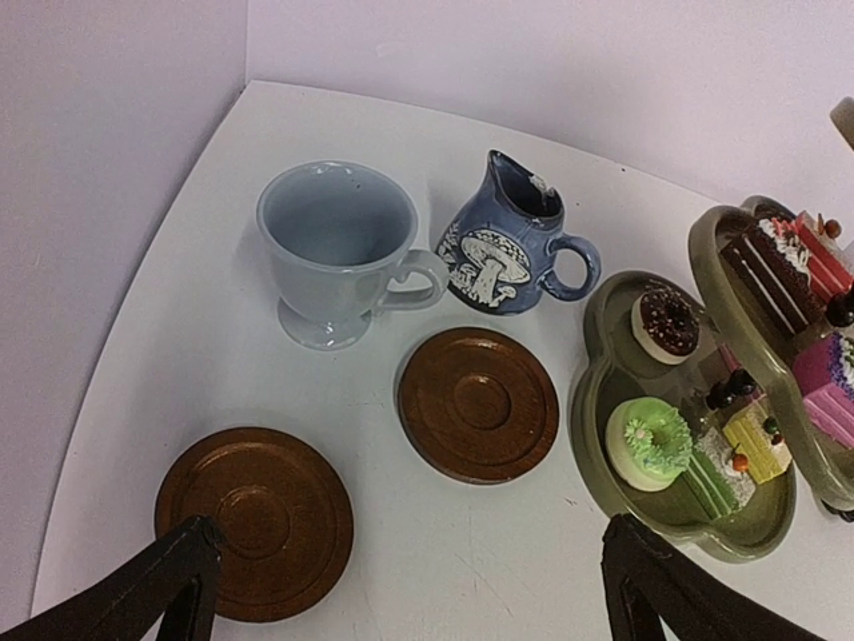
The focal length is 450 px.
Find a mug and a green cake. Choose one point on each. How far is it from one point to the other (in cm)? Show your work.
Mug: pixel (336, 221), depth ≈ 27.7 cm
Green cake: pixel (722, 488), depth ≈ 26.0 cm
Gap in the image plane ≈ 32.9 cm
Depth gap = 27.7 - 26.0 = 1.7 cm
Straight-line distance = sqrt(gap in the image plane^2 + depth gap^2) = sqrt(32.9^2 + 1.7^2) = 32.9 cm
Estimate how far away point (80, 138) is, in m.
0.19
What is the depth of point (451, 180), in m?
0.43
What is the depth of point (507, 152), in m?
0.48
